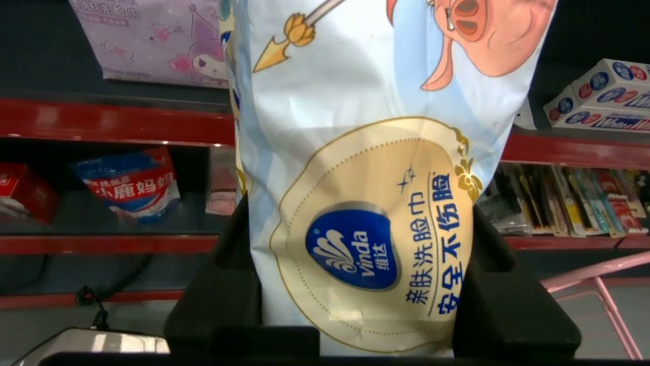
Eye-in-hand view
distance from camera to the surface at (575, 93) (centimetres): 38
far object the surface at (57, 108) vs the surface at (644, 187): surface at (644, 187)
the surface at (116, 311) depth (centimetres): 96
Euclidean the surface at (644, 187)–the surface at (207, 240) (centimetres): 128
